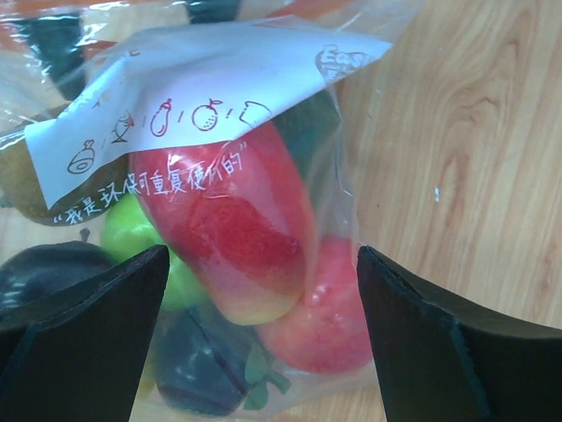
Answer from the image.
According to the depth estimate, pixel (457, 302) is 0.090 meters from the camera.
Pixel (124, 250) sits 0.170 meters from the camera.
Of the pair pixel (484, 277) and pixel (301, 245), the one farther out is pixel (484, 277).
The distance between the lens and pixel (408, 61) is 0.241 meters.
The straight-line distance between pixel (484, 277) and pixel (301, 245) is 0.166 meters.
